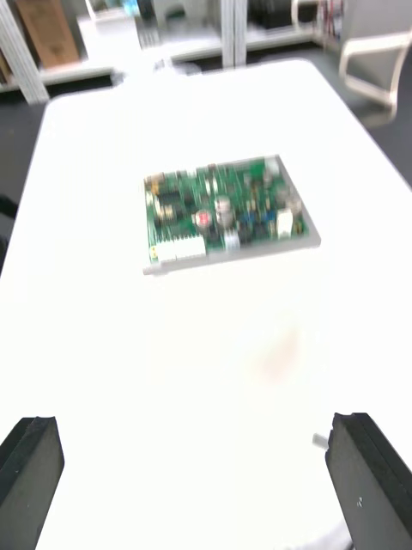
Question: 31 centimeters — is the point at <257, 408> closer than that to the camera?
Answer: no

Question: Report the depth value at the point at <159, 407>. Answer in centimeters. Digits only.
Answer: 41.7

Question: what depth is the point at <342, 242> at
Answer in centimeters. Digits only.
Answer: 55.0

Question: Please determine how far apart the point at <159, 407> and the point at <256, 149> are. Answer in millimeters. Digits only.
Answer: 539

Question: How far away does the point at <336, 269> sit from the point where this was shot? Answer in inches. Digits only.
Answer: 20.5

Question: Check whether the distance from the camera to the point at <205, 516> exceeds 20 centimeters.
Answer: yes

